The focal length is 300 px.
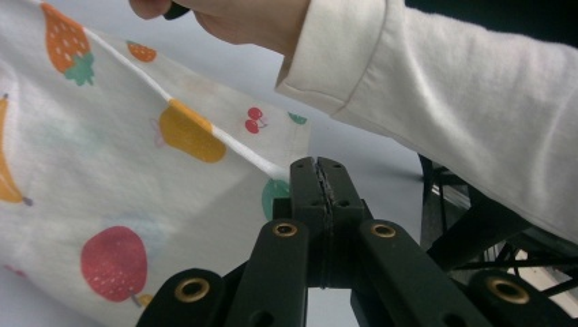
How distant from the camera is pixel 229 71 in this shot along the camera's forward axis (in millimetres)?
318

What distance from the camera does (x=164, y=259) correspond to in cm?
18.6

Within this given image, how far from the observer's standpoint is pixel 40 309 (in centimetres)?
15.2

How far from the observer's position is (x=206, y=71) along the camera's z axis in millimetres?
305

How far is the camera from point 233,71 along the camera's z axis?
321 millimetres

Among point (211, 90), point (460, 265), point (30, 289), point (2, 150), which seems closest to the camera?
point (30, 289)

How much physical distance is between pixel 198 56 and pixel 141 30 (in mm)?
62

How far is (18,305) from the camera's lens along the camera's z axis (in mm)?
149

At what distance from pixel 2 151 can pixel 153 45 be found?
167 mm

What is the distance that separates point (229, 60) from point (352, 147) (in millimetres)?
166

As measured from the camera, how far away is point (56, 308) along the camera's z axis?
154 millimetres

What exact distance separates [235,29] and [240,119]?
9.9cm

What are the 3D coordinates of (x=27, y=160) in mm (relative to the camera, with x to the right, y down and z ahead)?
(-164, -2, 184)

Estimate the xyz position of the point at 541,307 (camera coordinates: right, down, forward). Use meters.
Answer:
(0.044, 0.025, 0.052)

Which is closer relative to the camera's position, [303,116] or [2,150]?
[2,150]

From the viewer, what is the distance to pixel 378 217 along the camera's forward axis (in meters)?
0.278

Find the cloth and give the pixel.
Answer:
(102, 169)
